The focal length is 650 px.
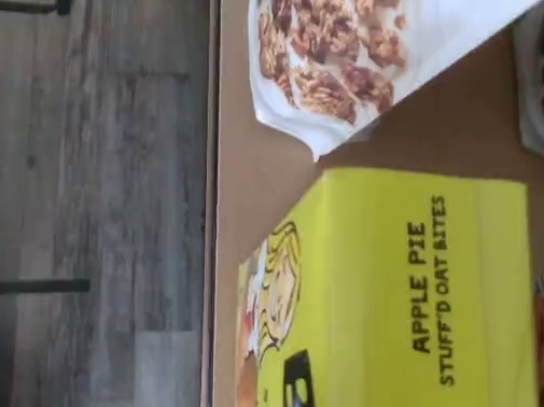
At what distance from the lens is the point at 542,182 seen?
1.040 ft

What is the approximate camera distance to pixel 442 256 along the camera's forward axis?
0.456 ft

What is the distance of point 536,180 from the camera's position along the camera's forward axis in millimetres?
317

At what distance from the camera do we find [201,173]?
104.4cm

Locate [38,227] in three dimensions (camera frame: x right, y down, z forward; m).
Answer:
(-0.356, 0.037, 0.993)

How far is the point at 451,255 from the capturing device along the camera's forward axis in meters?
0.139

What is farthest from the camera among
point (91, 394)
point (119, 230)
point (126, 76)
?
point (126, 76)

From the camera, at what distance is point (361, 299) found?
0.444 ft

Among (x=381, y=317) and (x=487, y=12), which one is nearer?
(x=381, y=317)

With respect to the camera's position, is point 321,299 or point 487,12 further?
point 487,12

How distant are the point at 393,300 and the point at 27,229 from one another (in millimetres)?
943

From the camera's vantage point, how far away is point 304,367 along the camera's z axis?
144mm

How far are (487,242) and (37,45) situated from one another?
1054mm

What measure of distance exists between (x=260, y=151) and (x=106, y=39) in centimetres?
86.3

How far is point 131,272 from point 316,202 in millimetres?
877

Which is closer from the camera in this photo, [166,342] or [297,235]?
[297,235]

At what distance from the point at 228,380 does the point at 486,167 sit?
0.159 m

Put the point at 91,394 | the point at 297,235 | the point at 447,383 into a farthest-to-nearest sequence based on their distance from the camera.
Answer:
the point at 91,394, the point at 297,235, the point at 447,383

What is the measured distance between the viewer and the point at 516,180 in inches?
12.42

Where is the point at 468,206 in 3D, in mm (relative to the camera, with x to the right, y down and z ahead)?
(43, 1, 143)

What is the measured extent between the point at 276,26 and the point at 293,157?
64 mm

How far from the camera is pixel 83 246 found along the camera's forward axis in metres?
0.994

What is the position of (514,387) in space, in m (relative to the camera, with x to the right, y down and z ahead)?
(0.051, 0.039, 0.135)
